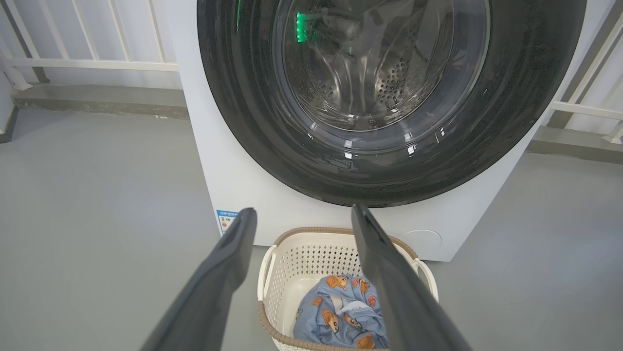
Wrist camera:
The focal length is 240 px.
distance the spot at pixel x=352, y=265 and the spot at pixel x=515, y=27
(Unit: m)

0.482m

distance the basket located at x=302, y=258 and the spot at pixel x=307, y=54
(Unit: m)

0.400m

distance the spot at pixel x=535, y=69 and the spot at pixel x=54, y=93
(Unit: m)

1.738m

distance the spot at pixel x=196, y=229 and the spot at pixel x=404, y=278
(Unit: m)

0.652m

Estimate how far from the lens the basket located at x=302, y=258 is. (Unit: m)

0.523m

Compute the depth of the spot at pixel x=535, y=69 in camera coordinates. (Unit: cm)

28.7cm

